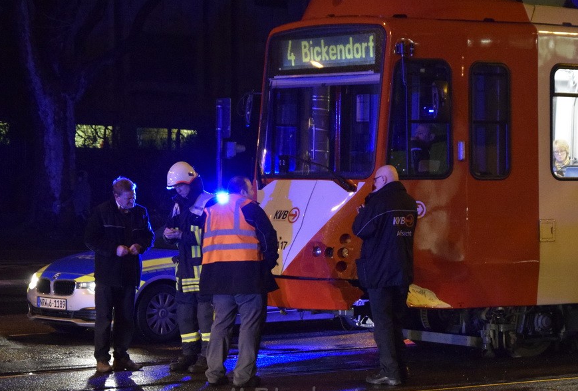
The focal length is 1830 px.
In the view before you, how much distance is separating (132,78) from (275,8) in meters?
8.94

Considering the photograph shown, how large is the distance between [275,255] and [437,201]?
2.46m

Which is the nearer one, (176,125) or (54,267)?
(54,267)

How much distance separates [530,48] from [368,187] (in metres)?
2.31

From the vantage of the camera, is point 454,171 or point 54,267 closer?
point 454,171

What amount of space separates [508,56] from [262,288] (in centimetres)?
406

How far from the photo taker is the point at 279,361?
716 inches

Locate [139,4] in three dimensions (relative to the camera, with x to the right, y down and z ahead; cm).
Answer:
(-537, -687, 6586)

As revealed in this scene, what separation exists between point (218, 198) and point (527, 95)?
150 inches

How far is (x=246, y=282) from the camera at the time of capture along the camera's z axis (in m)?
15.3

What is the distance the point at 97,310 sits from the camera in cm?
1685

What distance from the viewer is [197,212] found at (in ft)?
55.3

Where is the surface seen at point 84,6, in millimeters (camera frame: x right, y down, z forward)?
(-7015, -6501, 63022)

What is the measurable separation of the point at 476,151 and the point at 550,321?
2159mm

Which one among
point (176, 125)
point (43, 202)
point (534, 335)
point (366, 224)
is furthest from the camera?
point (176, 125)

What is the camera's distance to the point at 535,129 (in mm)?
18005

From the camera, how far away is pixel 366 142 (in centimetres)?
1734

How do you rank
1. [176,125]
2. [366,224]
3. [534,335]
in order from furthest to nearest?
1. [176,125]
2. [534,335]
3. [366,224]

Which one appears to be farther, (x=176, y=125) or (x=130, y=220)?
(x=176, y=125)

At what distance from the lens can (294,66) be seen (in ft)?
60.1

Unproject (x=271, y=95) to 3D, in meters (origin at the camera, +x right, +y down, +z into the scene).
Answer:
(-0.18, -1.02, 18.75)

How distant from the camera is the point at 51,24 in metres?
50.7

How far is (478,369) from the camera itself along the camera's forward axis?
17.6 meters
